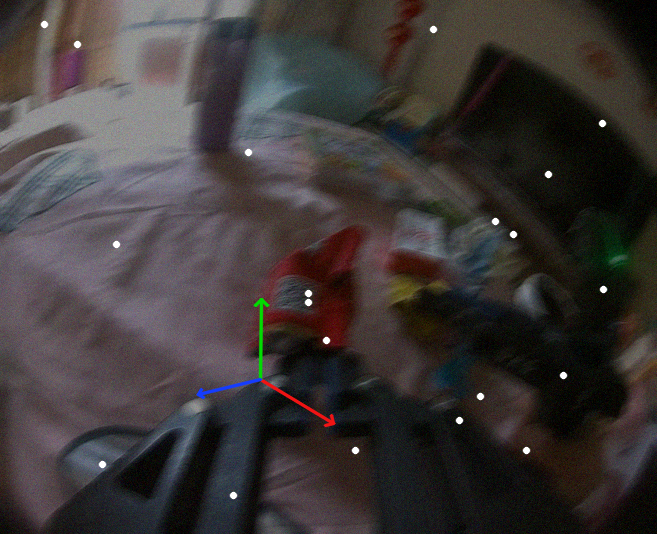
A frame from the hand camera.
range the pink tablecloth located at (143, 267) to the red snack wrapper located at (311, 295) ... 13.8 cm
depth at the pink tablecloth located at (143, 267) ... 15.8 cm
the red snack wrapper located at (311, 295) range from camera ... 10.6 cm
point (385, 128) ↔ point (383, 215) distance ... 141.5 cm
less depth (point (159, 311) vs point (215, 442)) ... point (215, 442)
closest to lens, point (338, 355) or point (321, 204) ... point (338, 355)
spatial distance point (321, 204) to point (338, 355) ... 20.7 cm
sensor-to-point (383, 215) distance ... 30.5 cm
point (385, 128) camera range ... 139.2 cm
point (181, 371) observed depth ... 12.3 cm
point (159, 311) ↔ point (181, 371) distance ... 4.4 cm
